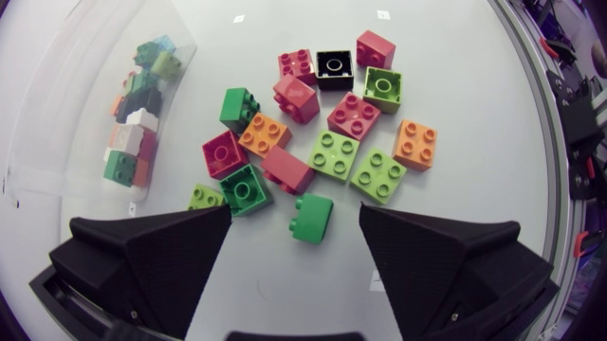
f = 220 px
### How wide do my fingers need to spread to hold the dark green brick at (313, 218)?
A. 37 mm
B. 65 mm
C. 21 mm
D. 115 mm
C.

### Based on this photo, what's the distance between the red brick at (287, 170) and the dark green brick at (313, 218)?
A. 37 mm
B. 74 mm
A.

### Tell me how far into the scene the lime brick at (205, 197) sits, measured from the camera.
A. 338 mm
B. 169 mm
B.

